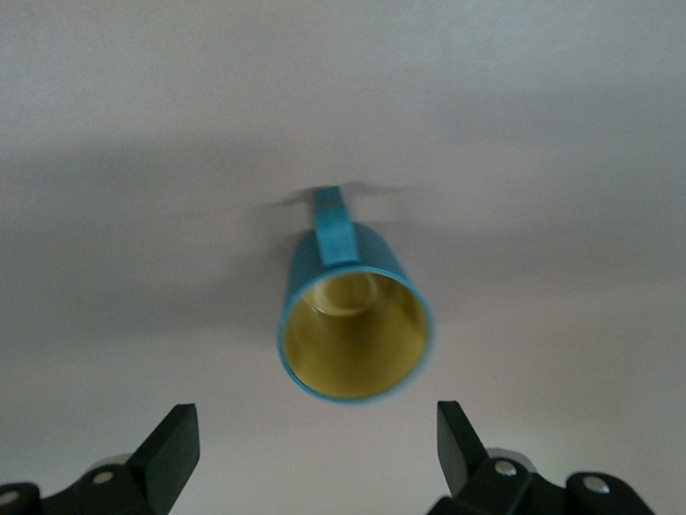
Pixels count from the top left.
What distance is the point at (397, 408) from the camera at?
Roughly 349 millimetres from the viewpoint.

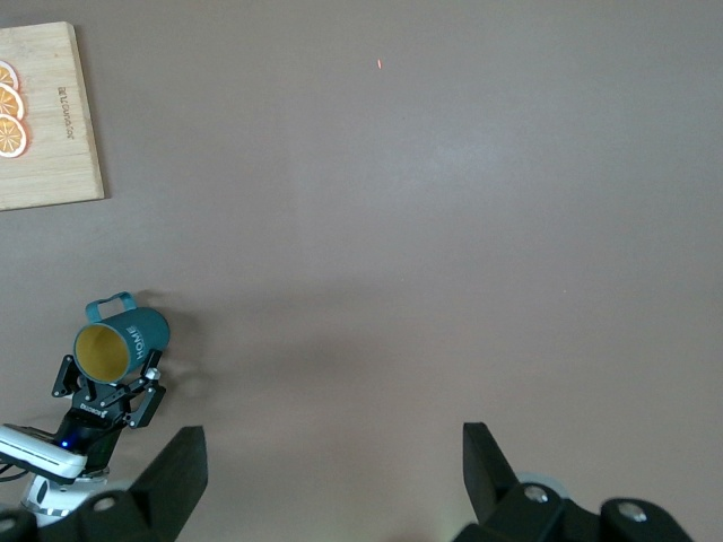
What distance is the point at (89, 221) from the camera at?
Roughly 636 millimetres from the viewpoint.

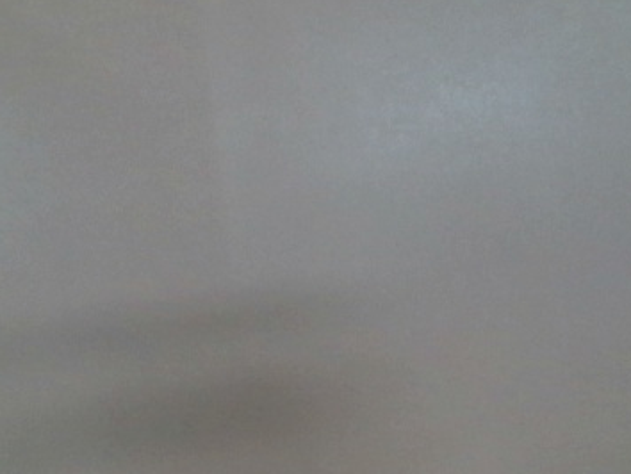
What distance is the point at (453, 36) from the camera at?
Roughly 615 millimetres from the viewpoint.

